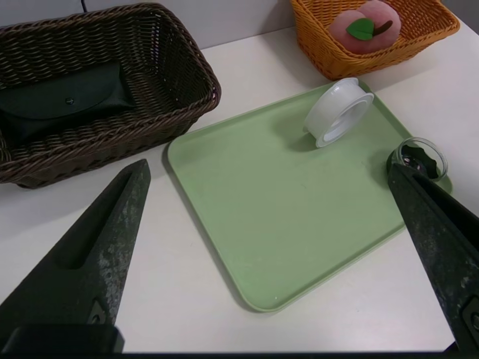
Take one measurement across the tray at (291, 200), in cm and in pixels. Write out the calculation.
True span: about 27.2 cm
Opposite edges: (267, 105), (350, 263)
Apparent span = sqrt((350 - 267)^2 + (263 - 105)^2) = 178 px
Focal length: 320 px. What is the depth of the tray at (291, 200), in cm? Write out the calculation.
Distance from the camera = focal length * true span / apparent span = 320 * 27.2 / 178 = 48.9 cm
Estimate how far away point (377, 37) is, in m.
0.516
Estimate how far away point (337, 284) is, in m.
0.407
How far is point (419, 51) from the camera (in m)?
0.610
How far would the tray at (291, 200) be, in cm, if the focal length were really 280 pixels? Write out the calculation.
Distance from the camera = focal length * true span / apparent span = 280 * 27.2 / 178 = 42.8 cm
